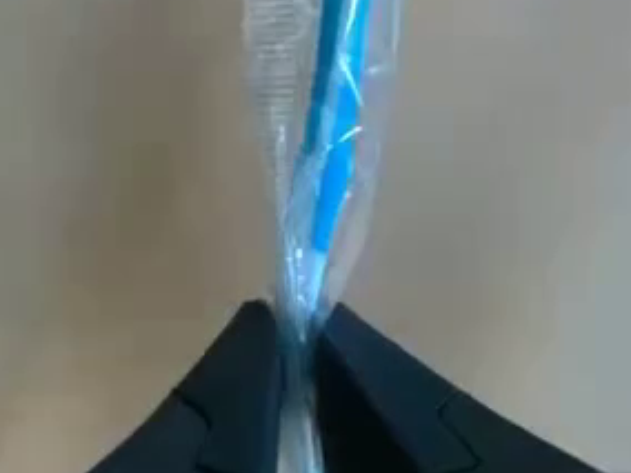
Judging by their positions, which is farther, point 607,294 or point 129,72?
point 607,294

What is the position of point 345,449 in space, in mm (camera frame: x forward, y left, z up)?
(85, -3, -25)

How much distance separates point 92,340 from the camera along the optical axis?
116 millimetres

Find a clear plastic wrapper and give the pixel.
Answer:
[323,67]

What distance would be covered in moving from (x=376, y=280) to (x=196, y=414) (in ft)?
0.20

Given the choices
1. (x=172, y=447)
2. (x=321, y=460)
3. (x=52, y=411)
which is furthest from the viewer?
(x=52, y=411)

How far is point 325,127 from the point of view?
0.11m

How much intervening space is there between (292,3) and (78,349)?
6.5 cm

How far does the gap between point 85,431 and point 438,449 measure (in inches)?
2.92

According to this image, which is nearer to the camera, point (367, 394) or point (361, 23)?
point (367, 394)

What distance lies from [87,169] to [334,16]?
44 millimetres

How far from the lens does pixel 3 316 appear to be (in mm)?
112

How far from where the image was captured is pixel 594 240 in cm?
13.1

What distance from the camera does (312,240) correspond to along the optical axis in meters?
0.10

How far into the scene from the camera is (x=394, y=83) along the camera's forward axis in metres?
0.12

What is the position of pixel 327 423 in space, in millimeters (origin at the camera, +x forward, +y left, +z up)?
(92, -1, -23)

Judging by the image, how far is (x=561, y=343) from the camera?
13.4cm

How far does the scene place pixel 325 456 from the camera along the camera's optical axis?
0.309ft
